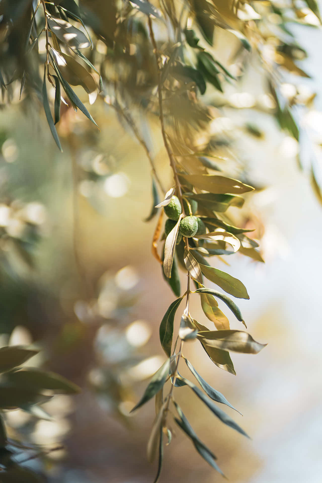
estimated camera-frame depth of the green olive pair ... 10.0 inches
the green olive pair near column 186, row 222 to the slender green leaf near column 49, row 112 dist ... 5.6 inches
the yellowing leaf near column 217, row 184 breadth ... 0.5 inches
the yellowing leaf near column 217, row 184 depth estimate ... 11.3 inches
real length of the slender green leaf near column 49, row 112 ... 2.7 inches
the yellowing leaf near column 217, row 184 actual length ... 2.2 inches
